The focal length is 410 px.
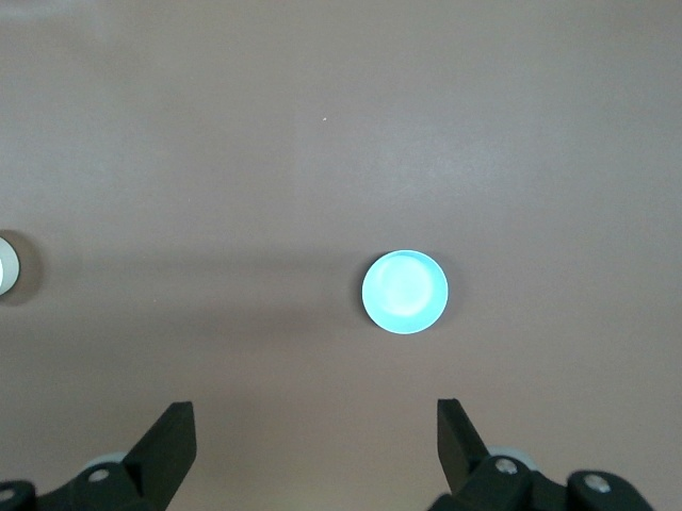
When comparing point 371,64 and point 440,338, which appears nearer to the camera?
point 371,64

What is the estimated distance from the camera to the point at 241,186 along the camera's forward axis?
24.30 inches

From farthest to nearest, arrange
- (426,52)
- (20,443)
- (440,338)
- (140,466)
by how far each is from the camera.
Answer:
(20,443) > (440,338) > (426,52) > (140,466)

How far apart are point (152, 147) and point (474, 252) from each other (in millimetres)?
507

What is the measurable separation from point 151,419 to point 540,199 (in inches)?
27.55

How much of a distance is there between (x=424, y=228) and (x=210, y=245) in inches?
12.81

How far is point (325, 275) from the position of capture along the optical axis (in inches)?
24.76

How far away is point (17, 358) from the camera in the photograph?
66.3 cm

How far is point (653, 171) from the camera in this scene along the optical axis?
0.59m

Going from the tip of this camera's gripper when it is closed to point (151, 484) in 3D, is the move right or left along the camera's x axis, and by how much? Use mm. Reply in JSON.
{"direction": "left", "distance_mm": 44}

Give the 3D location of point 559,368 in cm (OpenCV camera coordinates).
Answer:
(33.5, 17.3, 63.4)

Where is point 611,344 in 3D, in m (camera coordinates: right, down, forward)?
(0.410, 0.134, 0.626)

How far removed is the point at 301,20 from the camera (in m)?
0.58

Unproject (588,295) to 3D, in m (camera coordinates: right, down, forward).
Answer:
(0.370, 0.058, 0.618)

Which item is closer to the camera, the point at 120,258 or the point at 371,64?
the point at 371,64

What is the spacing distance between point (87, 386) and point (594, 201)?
839 millimetres

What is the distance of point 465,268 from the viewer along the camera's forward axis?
24.42 inches

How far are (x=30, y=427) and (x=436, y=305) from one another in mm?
690

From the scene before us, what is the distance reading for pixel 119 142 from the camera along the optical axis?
61.6 centimetres

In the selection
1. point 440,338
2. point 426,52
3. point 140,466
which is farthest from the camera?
point 440,338

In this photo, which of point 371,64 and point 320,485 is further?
point 320,485

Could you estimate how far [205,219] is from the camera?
2.052 ft

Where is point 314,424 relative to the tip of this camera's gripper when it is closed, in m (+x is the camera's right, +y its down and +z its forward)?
(-0.035, 0.208, 0.494)

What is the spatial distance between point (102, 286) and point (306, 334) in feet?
1.08

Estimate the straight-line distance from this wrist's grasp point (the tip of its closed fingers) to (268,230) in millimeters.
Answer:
482

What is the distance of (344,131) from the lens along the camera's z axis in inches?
23.67

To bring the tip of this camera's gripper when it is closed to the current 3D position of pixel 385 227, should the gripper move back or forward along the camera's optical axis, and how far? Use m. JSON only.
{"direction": "forward", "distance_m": 0.453}
